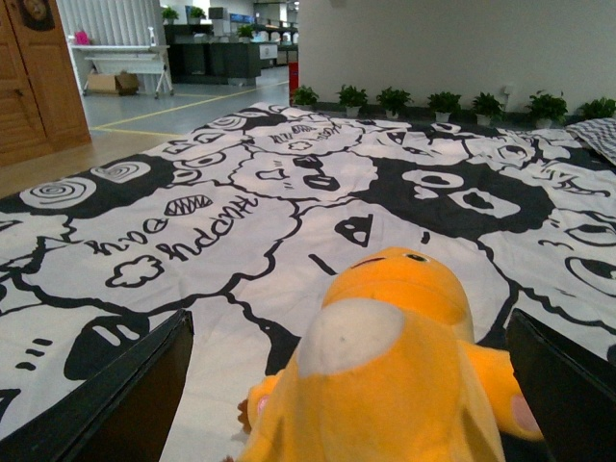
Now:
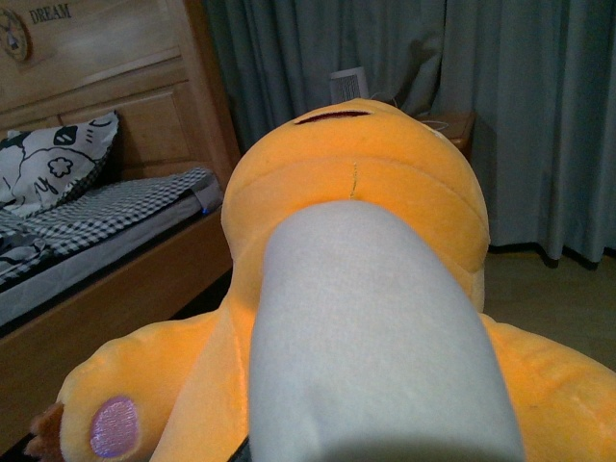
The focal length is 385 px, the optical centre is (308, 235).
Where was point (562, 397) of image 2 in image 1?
moved
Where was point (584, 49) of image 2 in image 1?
out of view
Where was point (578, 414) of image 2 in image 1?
moved
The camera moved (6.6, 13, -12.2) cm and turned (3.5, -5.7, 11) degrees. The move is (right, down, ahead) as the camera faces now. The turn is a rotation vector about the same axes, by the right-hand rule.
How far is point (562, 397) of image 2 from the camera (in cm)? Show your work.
Match in image 1: it moved, so can't triangulate
Estimated depth ≈ 9.0 cm
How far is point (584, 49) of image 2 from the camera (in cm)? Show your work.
Match in image 1: out of view, so can't triangulate
Estimated depth ≈ 99.0 cm
